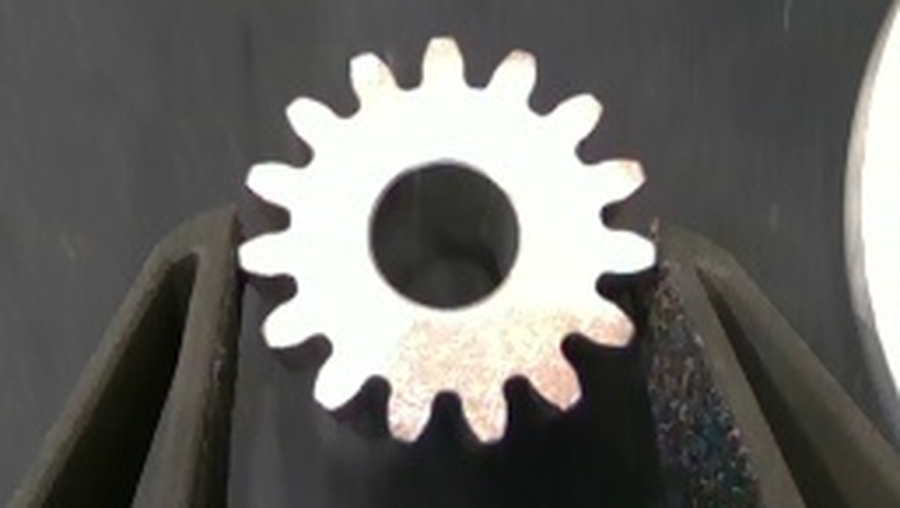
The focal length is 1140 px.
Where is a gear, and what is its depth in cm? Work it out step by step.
Location: (379, 232)
Opposite edges: (253, 239), (646, 239)
Span in the image = 646 - 253 = 393 px
Actual span ≈ 3.9 cm
Distance = focal length * actual span / span in the image = 1140 * 3.9 / 393 = 11.3 cm
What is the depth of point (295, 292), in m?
0.117
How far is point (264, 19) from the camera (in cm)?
16.4
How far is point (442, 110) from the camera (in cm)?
11.8
